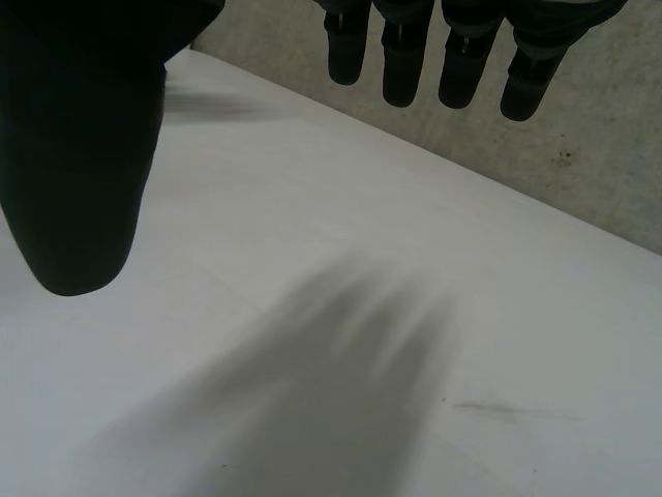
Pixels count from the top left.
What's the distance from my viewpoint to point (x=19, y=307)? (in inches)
7.3 in.
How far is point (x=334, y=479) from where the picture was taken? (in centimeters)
15.9 cm.
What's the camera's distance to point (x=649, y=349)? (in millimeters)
324 mm.
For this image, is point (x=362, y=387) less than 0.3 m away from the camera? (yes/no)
Yes.
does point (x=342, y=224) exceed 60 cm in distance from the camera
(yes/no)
No.
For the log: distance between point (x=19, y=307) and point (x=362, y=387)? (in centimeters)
16.5 cm.
